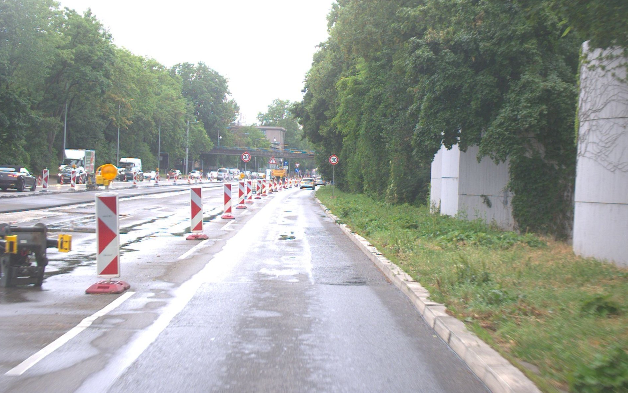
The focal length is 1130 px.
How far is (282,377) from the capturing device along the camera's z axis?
8670 mm

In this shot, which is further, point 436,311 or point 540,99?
point 540,99

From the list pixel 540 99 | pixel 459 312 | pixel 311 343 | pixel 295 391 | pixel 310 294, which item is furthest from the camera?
pixel 540 99

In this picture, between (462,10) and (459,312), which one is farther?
(462,10)

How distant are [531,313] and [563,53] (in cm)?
2211

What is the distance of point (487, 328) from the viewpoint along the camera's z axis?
10300mm

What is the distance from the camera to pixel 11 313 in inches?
479

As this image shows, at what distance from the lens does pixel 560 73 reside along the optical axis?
2732 centimetres

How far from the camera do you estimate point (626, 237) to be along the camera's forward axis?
1995 cm

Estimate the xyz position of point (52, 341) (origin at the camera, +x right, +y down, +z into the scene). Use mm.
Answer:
(-2360, 1299, 10210)

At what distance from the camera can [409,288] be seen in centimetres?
1558

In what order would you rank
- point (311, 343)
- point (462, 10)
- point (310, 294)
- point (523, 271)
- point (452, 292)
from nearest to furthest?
point (311, 343) < point (452, 292) < point (310, 294) < point (523, 271) < point (462, 10)

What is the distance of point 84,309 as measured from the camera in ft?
41.4

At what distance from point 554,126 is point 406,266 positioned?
1108cm

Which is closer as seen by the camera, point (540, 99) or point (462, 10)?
point (540, 99)

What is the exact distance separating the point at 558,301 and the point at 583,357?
400 centimetres

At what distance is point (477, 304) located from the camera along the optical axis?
12.4 metres

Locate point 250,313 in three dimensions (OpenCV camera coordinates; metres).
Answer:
(-0.71, 1.30, 12.73)

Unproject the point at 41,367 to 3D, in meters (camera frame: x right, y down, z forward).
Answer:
(-2.16, 1.34, 8.98)

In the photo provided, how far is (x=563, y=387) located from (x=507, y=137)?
764 inches

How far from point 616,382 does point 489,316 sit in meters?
4.38

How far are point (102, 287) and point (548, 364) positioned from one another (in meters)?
7.17

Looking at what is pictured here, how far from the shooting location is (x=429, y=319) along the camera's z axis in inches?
485
